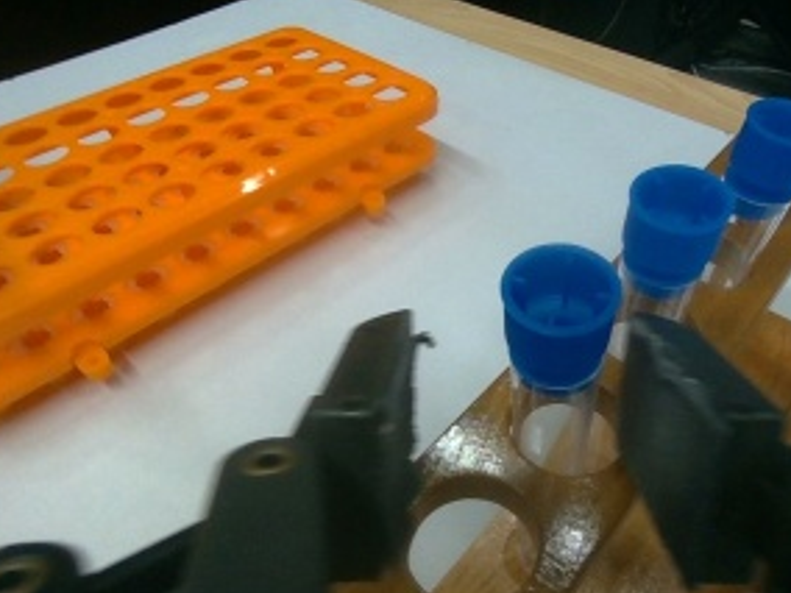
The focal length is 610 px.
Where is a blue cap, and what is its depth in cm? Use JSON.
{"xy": [561, 282], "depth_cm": 7.3}
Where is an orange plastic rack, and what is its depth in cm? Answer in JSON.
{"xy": [68, 224], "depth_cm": 22.0}
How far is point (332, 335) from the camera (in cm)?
24.7
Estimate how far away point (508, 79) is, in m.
0.397
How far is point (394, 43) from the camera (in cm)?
44.0
